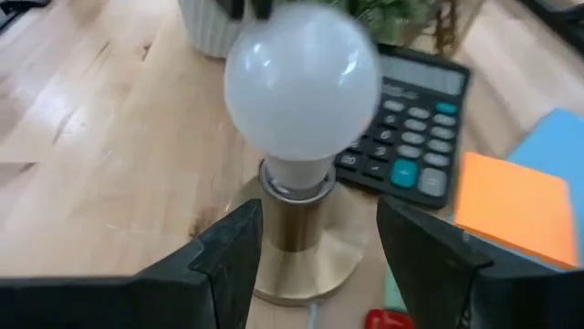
1. So how far away from us is point (173, 266) in this picture, in millimeters? Answer in JSON.
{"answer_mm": 61}
2. So how far away from us is point (500, 283) in this picture, in millimeters? Answer in JSON.
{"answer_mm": 52}
3. So how far away from us is point (275, 245) in this picture, in millimeters? Answer in JSON.
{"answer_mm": 182}
